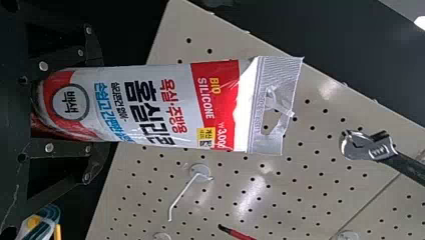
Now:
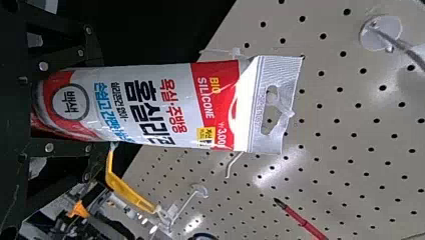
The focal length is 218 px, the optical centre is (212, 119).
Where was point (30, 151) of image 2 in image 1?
on the gripper
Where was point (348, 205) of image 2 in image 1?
[292, 211]
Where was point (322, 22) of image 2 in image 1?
hidden
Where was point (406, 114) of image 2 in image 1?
[301, 125]
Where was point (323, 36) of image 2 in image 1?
hidden
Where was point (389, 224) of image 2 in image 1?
[328, 217]
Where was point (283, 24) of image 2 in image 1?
hidden
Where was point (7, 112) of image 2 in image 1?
on the gripper
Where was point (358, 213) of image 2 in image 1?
[302, 215]
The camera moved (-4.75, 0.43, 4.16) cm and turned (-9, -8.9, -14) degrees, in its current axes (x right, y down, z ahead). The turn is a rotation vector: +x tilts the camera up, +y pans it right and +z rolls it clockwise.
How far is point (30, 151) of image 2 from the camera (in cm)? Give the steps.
Same point in image 1: it moves with the camera, so can't triangulate
Estimated depth ≈ 8.2 cm
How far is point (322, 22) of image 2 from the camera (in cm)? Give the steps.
Same point in image 1: hidden, so can't triangulate
Estimated depth ≈ 22.4 cm
